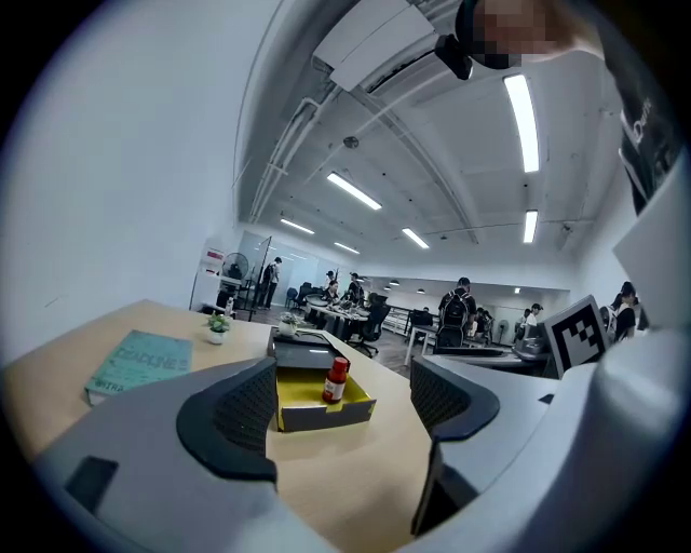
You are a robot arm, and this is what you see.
The estimated depth of the bottle near 337,381 from the camera is 0.32 m.
Checking pixel 319,261 against pixel 409,234, the one with less depth is pixel 409,234.
In this image, the depth of pixel 344,183 is roughly 2.57 m.
The z-distance from the camera to pixel 470,213 is 3.24 m.
